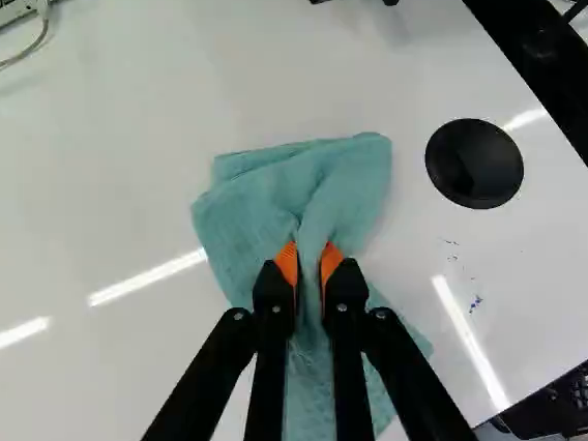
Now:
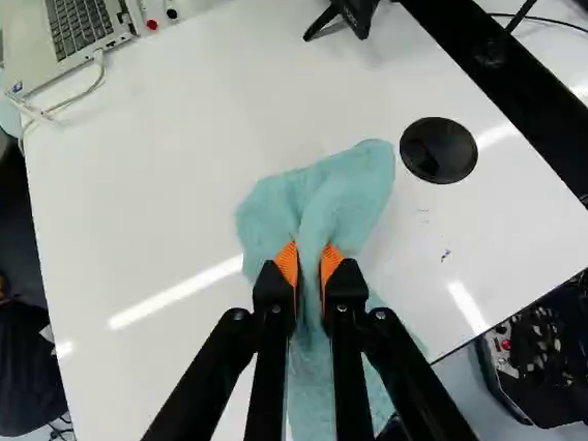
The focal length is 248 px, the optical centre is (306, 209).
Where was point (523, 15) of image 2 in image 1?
[587, 2]
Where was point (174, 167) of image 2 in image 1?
[128, 160]
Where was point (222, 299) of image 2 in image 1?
[182, 346]
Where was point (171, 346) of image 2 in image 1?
[113, 404]
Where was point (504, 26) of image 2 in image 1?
[562, 12]
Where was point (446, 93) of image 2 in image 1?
[488, 89]
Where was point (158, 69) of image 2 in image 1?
[117, 27]
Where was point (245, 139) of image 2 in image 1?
[226, 129]
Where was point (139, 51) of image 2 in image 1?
[95, 1]
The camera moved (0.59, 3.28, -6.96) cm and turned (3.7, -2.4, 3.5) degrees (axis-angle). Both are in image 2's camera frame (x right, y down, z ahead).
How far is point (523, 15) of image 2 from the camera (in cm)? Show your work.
In image 1: (587, 2)
Lens distortion: too large to triangulate
Depth by eye ≈ 28.8 cm
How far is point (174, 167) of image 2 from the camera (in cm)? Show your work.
In image 1: (128, 160)
Lens distortion: small
Without the rotation = (128, 160) rotated by (-3.7, 2.4, -3.5) degrees = (143, 188)
Shift in x = 143 − 174 = -31 px
Pixels from centre = 143 − 306 = -163 px
Depth = (focal length × move right − pixels from centre × move ahead) ÷ shift = (248 × 0.59 − (-163) × (-6.96)) ÷ (-31) = (146.32 − 1134.48) ÷ (-31) = -988.16 ÷ (-31) = 31.9 cm
